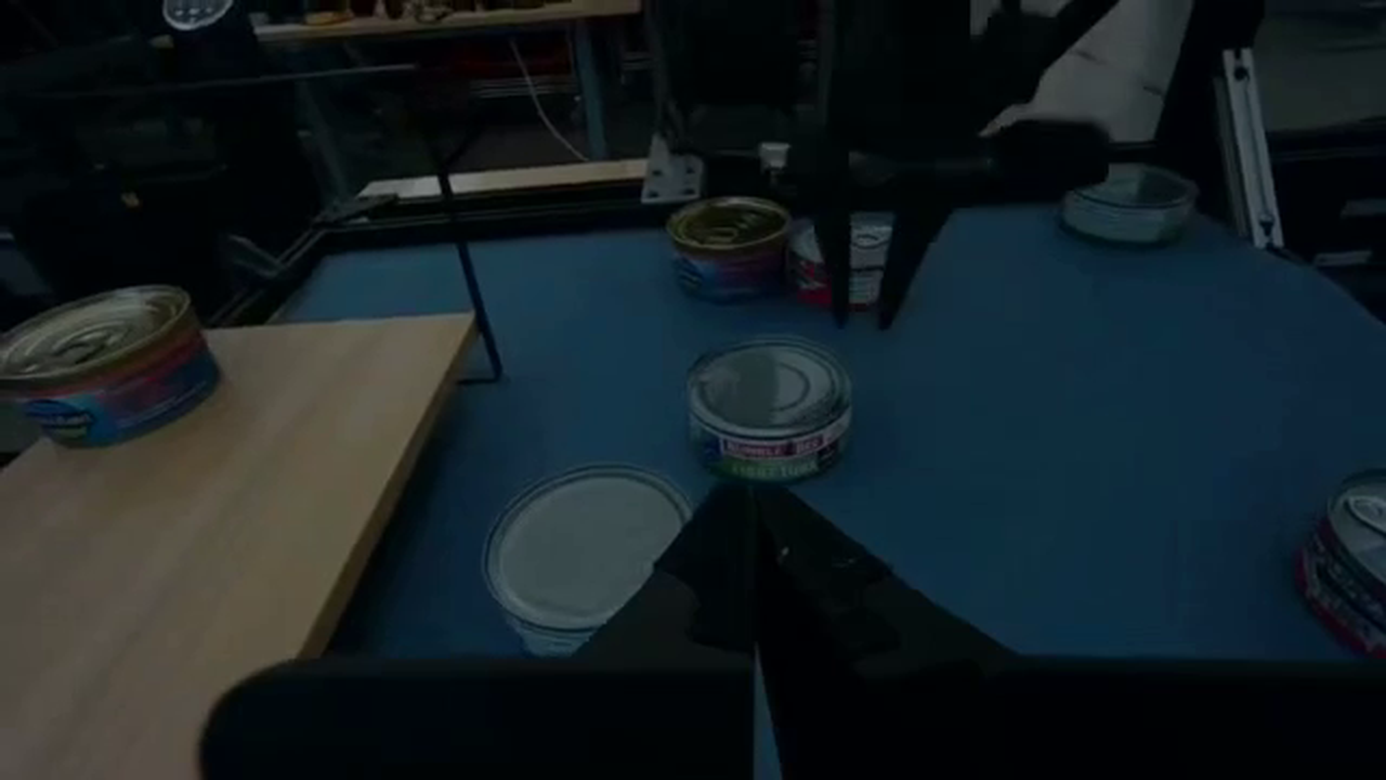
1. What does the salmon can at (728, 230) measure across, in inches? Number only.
2.9
